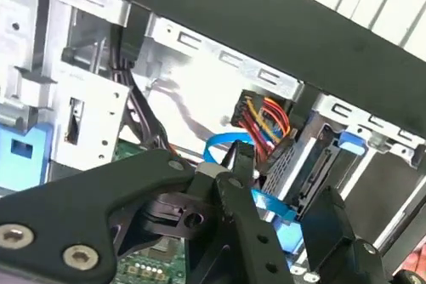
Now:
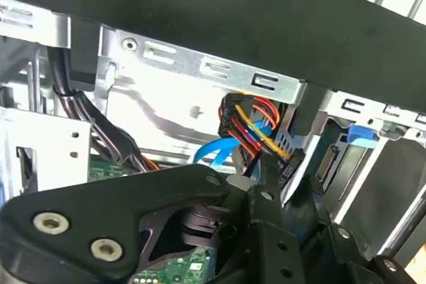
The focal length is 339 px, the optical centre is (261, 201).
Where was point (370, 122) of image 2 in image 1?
[359, 130]
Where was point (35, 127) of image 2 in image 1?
[88, 84]
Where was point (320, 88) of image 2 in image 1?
[315, 89]
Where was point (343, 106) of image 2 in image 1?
[333, 109]
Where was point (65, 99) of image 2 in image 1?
[115, 72]
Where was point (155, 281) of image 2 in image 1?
[159, 272]
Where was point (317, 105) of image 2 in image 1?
[311, 104]
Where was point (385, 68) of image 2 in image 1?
[369, 81]
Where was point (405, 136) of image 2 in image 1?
[391, 150]
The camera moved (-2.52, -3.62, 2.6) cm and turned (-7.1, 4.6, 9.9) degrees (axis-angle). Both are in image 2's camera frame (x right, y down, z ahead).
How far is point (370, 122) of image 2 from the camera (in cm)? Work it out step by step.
Match in image 1: (359, 130)
Lens distortion: small
Without the rotation = (359, 130) rotated by (7.1, -4.6, -9.9) degrees = (316, 73)
Shift in x = 316 - 370 = -54 px
Pixels from centre = 316 - 261 = 55 px
Depth = (focal length * move right - pixels from centre * move ahead) / shift = (339 * (-2.52) - 55 * 2.6) / (-54) = (-854.28 - 143) / (-54) = -997.28 / (-54) = 18.5 cm
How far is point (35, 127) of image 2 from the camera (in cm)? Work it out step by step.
Match in image 1: (88, 84)
Lens distortion: small
Without the rotation = (88, 84) rotated by (7.1, -4.6, -9.9) degrees = (19, 66)
Shift in y = 66 - 127 = -61 px
Pixels from centre = 66 - 201 = -135 px
Depth = (focal length * move down - pixels from centre * move ahead) / shift = (339 * (-3.62) - (-135) * 2.6) / (-61) = (-1227.18 - (-351)) / (-61) = -876.18 / (-61) = 14.4 cm
